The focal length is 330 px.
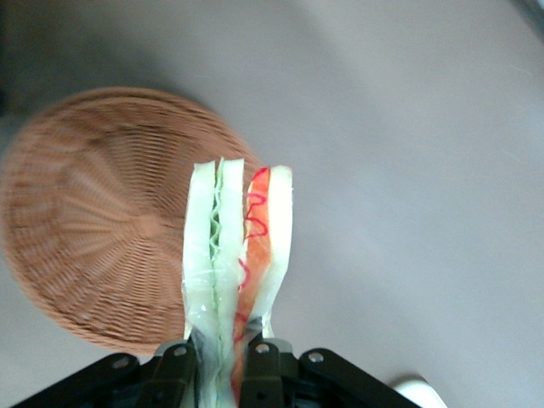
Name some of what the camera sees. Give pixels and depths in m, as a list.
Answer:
- basket (93, 229): 0.379 m

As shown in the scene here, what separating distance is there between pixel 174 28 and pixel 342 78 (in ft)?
0.608

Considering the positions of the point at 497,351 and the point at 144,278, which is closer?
the point at 144,278

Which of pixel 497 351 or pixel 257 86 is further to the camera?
pixel 497 351

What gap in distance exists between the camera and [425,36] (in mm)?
348

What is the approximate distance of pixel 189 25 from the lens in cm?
34.4

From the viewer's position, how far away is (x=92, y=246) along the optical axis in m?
0.381

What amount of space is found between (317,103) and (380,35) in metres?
0.095

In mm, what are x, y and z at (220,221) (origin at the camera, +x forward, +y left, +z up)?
(139, 23, -5)

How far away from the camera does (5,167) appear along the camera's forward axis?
1.234 ft

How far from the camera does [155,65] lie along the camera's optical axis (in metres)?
0.352

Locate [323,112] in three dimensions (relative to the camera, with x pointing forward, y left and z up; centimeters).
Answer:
(36.6, -5.4, 10.6)

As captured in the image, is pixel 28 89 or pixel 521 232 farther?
pixel 521 232

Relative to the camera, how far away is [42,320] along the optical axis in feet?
1.393

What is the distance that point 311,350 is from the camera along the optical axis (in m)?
0.109

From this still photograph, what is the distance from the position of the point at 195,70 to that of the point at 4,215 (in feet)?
0.810

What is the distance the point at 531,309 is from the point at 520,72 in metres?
0.294

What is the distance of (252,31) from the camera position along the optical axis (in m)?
0.346
